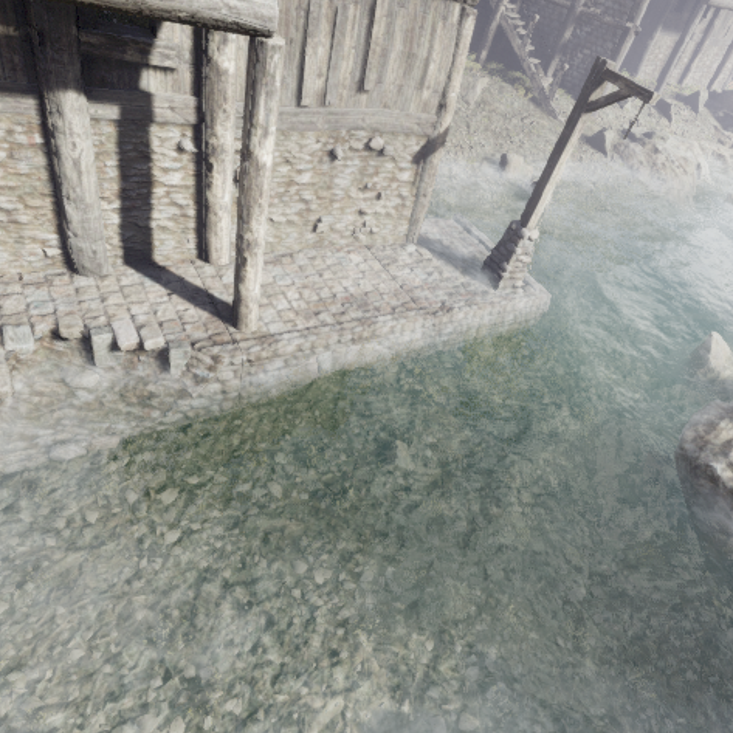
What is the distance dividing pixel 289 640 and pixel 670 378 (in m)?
11.0

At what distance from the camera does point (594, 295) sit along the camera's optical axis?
46.1 ft

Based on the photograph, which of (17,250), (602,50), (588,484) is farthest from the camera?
(602,50)

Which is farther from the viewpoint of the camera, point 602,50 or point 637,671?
point 602,50

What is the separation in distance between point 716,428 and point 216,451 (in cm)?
948

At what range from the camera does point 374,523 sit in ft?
26.6

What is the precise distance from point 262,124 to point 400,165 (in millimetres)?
5033

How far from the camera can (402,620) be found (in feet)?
23.5

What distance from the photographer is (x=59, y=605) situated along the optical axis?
6637 millimetres

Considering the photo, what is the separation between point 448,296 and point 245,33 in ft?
22.1

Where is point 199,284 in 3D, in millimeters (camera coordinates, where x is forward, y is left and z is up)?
(9479, 3060, 1542)

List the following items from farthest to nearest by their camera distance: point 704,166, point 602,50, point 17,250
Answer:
point 704,166, point 602,50, point 17,250

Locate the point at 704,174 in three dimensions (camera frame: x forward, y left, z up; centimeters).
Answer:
(2229, -1637, 931)

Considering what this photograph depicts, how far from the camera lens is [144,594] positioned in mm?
6883

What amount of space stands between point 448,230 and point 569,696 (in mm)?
10821

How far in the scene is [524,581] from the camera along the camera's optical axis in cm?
785

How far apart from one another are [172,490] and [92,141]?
5.31m

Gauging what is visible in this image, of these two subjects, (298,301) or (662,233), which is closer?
(298,301)

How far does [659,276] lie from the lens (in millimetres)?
15689

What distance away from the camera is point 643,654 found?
733cm

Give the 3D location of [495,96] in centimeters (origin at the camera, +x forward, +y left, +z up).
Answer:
(1987, -539, 1125)

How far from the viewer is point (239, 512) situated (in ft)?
25.7

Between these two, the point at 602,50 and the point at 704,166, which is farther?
the point at 704,166
